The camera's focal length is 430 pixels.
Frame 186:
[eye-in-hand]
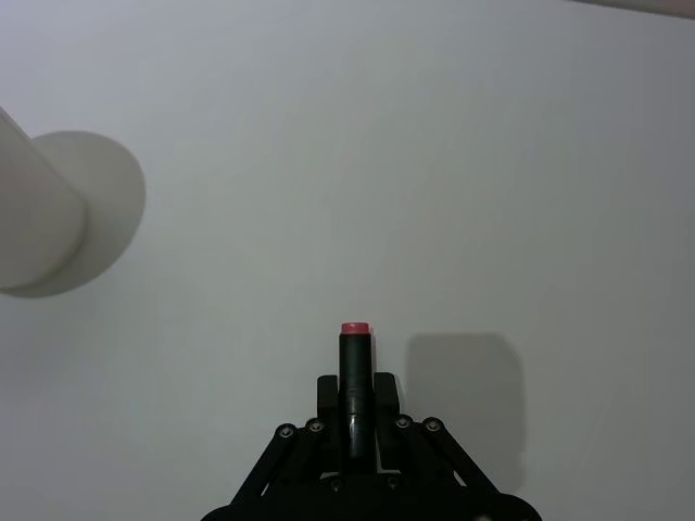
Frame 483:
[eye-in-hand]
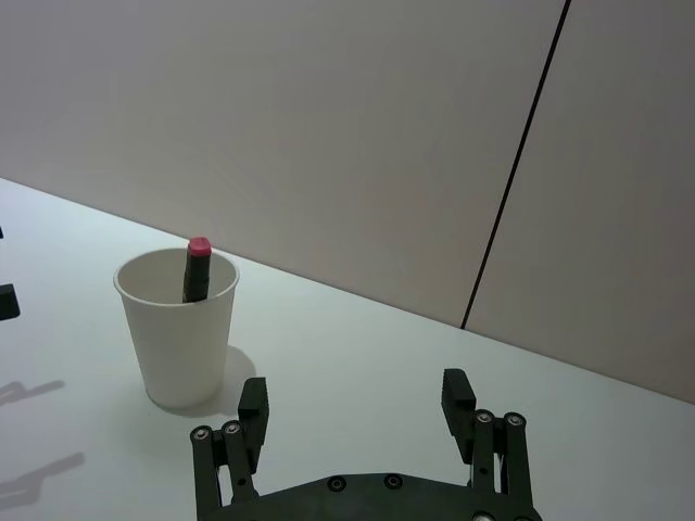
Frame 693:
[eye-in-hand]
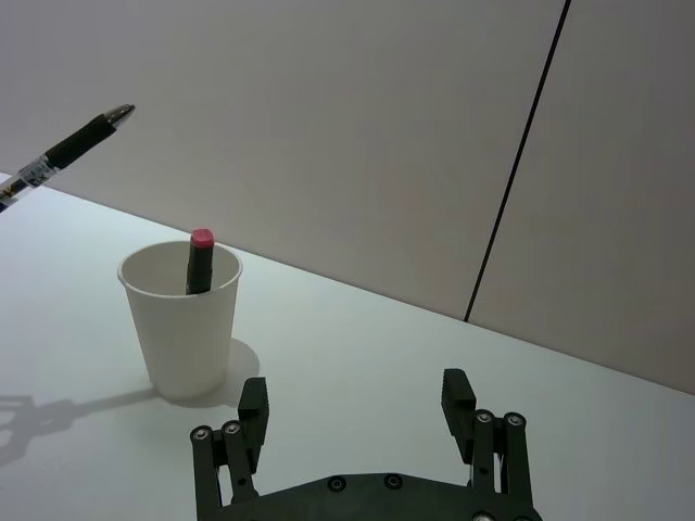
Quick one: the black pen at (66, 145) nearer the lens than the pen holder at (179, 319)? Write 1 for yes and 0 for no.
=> 1
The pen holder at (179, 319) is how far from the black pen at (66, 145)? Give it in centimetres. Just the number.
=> 12.8
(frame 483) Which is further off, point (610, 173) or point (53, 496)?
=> point (610, 173)
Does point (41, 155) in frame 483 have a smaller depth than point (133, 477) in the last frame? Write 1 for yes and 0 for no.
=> 0
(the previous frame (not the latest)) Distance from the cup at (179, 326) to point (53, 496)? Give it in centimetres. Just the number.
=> 13.7
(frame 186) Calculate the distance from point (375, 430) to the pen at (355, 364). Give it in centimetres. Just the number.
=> 2.4
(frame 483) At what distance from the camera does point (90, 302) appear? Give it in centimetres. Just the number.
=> 45.8
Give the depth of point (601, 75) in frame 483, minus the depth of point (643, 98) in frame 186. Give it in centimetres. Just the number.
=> 10.5
